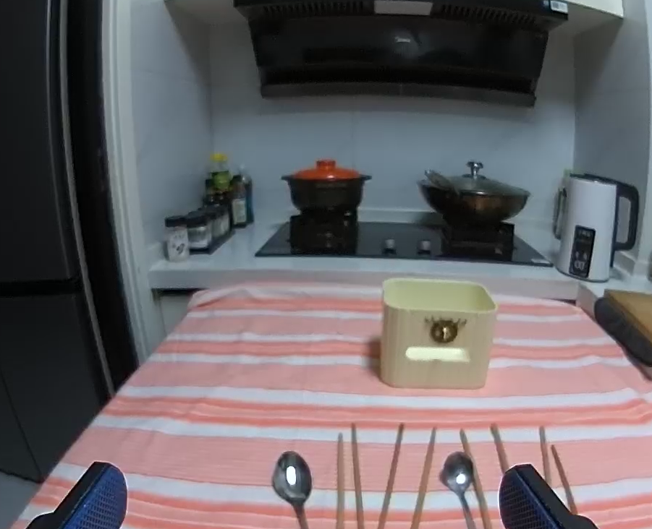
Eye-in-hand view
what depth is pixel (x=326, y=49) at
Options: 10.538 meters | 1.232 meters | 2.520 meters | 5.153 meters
1.232 meters
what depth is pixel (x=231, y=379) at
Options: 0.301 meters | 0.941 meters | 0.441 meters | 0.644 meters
0.644 meters
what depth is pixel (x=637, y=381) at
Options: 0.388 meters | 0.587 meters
0.587 meters
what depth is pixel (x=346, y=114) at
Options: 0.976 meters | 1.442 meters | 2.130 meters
1.442 meters
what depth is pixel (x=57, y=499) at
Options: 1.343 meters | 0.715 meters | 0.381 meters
0.381 meters
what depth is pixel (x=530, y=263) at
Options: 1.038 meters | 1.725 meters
1.038 meters
